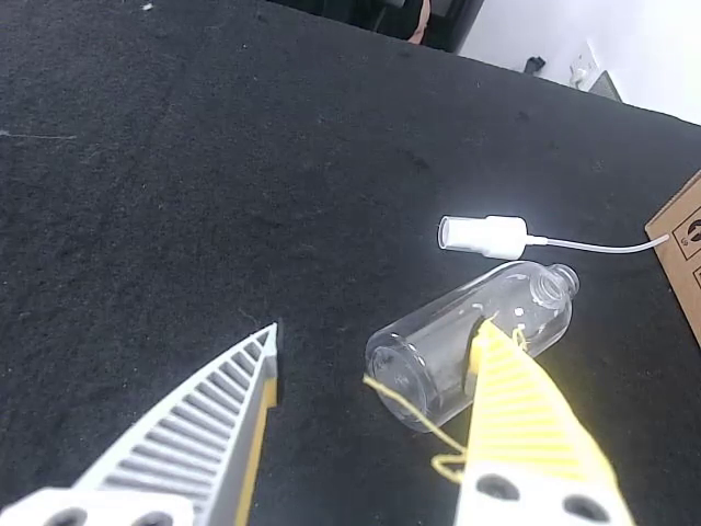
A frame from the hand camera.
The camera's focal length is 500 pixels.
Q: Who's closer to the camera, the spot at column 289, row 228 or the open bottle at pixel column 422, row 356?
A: the open bottle at pixel column 422, row 356
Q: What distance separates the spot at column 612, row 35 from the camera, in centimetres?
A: 133.5 cm
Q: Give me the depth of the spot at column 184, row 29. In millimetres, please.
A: 331 mm
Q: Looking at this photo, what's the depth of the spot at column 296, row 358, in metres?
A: 0.207 m
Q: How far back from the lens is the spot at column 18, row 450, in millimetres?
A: 164 mm
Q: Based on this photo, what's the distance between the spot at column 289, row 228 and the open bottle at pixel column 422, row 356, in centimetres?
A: 10.4 cm
